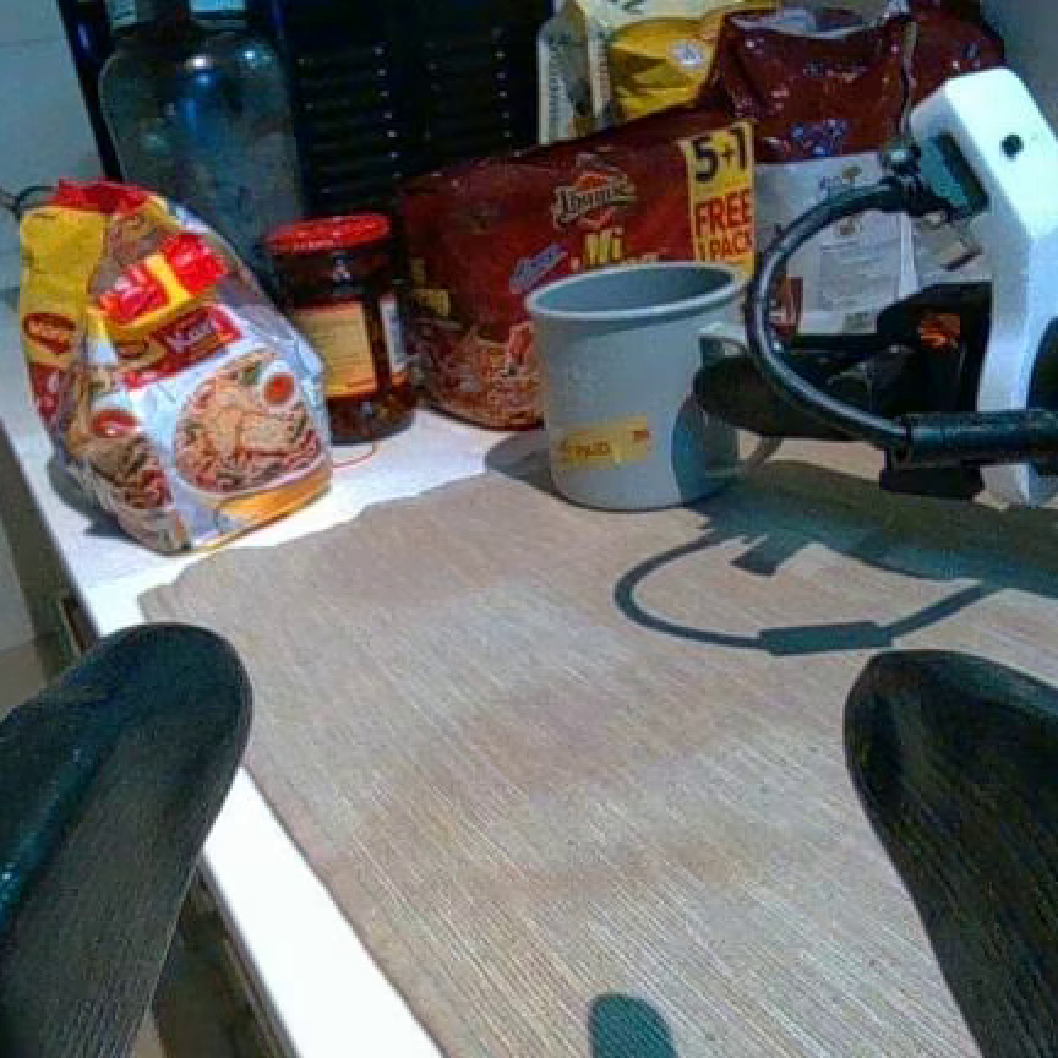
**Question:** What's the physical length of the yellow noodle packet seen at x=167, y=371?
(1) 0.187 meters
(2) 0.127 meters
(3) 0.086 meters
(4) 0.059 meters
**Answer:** (1)

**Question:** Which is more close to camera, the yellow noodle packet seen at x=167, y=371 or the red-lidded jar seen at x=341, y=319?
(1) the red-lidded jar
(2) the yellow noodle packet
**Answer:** (2)

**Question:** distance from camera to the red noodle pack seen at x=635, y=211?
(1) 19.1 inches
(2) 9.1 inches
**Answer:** (1)

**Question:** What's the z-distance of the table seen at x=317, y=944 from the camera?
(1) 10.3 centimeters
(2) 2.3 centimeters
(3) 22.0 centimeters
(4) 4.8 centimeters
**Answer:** (3)

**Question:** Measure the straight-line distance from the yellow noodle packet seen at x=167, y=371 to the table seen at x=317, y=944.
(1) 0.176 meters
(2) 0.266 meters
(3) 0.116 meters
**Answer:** (2)

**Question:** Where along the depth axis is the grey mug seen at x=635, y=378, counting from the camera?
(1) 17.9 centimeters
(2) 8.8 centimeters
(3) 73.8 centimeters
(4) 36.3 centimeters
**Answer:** (4)

